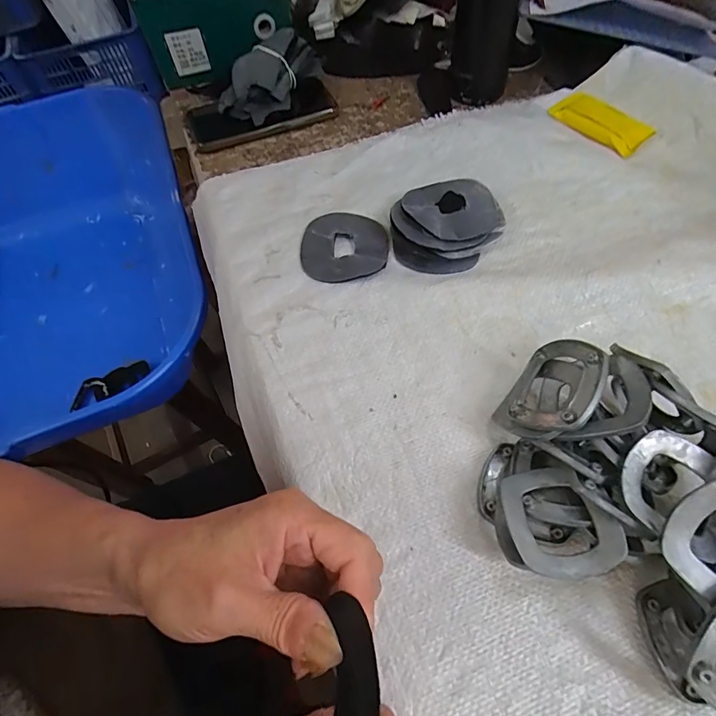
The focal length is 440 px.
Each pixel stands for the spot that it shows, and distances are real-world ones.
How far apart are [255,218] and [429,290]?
0.184 m

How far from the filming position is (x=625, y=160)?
44.0 centimetres

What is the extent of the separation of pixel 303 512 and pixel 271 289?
0.732ft

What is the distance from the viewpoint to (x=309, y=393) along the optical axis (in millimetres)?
324

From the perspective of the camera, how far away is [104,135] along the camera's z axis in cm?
75.7

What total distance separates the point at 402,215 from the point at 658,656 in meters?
0.346

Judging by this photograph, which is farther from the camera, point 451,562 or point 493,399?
point 493,399

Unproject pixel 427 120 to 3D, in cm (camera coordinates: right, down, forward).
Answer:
(7.7, -26.2, 48.5)

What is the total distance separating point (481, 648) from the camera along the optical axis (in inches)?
9.51

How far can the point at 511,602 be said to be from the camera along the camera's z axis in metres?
0.252

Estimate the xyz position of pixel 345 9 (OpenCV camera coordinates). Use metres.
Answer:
(-0.017, -0.473, 0.597)

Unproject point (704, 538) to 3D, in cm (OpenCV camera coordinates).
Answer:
(18.2, 9.5, 23.1)

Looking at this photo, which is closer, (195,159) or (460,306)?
(460,306)

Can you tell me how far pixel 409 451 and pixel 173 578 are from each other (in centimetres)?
16.5

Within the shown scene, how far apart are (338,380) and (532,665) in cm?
20.6

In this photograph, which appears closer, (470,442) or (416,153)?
(470,442)

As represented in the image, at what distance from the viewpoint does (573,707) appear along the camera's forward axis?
227 mm

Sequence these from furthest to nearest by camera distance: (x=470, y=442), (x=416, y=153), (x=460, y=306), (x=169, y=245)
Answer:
(x=169, y=245) → (x=416, y=153) → (x=460, y=306) → (x=470, y=442)

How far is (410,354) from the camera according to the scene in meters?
0.341

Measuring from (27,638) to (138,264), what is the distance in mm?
614

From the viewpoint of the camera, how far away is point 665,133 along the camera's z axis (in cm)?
45.8

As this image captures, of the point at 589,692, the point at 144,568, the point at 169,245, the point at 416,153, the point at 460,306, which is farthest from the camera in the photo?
the point at 169,245

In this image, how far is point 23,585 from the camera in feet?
0.732
